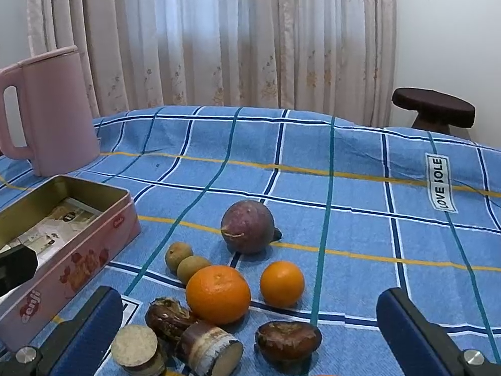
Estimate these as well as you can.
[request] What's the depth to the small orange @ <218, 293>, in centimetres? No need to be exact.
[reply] It's about 21 centimetres away.
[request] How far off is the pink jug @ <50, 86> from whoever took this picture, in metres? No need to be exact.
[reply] Estimated at 0.41 metres.
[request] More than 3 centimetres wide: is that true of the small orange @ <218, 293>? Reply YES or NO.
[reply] YES
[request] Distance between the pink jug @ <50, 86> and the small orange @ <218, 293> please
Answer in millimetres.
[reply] Just about 440 millimetres.
